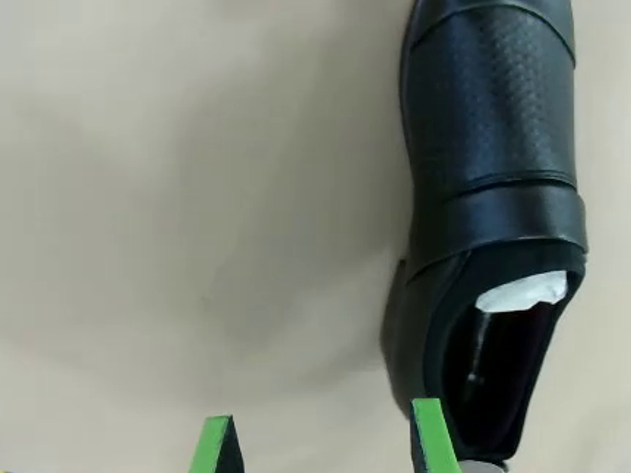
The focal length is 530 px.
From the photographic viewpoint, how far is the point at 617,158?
0.943 feet

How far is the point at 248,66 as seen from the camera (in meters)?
0.24

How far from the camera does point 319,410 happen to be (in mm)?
323

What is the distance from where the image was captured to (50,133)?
0.779 ft

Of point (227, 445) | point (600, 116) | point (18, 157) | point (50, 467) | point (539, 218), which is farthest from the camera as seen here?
point (50, 467)

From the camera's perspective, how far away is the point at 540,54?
8.21 inches

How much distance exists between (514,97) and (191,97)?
5.73 inches

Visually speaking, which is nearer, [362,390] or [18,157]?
[18,157]

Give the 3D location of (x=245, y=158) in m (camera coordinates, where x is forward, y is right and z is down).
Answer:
(0.259, -0.034, -0.038)

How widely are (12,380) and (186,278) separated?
0.441 feet

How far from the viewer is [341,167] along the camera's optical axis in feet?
0.88

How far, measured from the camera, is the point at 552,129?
20.7cm

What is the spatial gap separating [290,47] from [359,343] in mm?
170

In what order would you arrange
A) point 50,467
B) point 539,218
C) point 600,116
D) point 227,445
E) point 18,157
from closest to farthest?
point 227,445, point 539,218, point 18,157, point 600,116, point 50,467

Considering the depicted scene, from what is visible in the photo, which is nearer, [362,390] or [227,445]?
[227,445]

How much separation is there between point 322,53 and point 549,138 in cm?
11.1

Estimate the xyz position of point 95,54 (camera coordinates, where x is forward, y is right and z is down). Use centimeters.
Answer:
(22.8, -10.3, -8.8)

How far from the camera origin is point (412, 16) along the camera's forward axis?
235mm

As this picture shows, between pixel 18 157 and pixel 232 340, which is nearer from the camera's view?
pixel 18 157

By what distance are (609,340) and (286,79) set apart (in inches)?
11.31

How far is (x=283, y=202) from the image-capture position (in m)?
0.27

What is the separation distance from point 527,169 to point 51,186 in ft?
0.73

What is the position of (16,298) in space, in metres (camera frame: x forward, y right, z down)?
(0.265, -0.168, 0.031)
